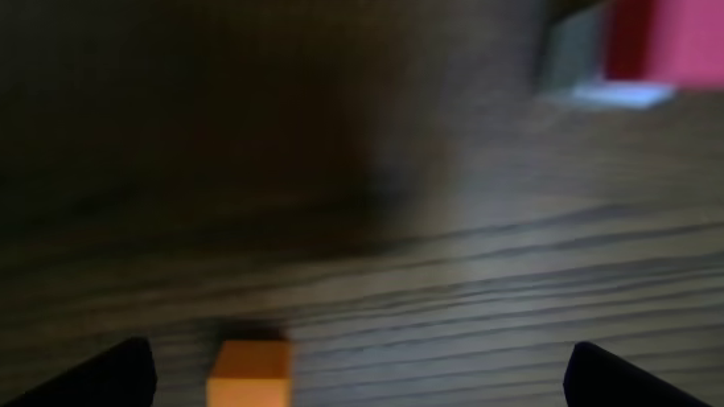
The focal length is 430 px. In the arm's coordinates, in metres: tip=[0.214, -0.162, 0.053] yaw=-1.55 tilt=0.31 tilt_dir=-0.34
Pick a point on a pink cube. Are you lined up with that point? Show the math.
Pink cube: pixel (707, 25)
Spot straight below the gripper: (339, 277)
Error right in the picture ≈ 0.088 m
Error up in the picture ≈ 0.082 m
Picture right, in the arm's axes = (cos(yaw), sin(yaw)) = (cos(-1.55), sin(-1.55)) = (0.021, -1.000)
Picture up, in the arm's axes = (-sin(yaw), cos(yaw)) = (1.000, 0.021)
Move = error right × picture right + error up × picture up = 0.088 × (0.021, -1.000) + 0.082 × (1.000, 0.021) = (0.084, -0.086) m
New position = tip + move = (0.214, -0.162) + (0.084, -0.086) = (0.298, -0.248) m
Length of the move = √(0.084² + (-0.086)²) = 0.120 m
Lined up (within 0.02 m)? 0.120 ≥ 0.02, so no
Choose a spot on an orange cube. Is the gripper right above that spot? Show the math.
Orange cube: pixel (251, 393)
Spot straight below the gripper: (339, 277)
Error right in the picture ≈ -0.030 m
Error up in the picture ≈ -0.032 m
Picture right, in the arm's axes = (cos(yaw), sin(yaw)) = (cos(-1.55), sin(-1.55)) = (0.021, -1.000)
Picture up, in the arm's axes = (-sin(yaw), cos(yaw)) = (1.000, 0.021)
Move = error right × picture right + error up × picture up = -0.030 × (0.021, -1.000) + (-0.032) × (1.000, 0.021) = (-0.033, 0.029) m
New position = tip + move = (0.214, -0.162) + (-0.033, 0.029) = (0.181, -0.133) m
Length of the move = √((-0.033)² + 0.029²) = 0.044 m
Lined up (within 0.02 m)? 0.044 ≥ 0.02, so no
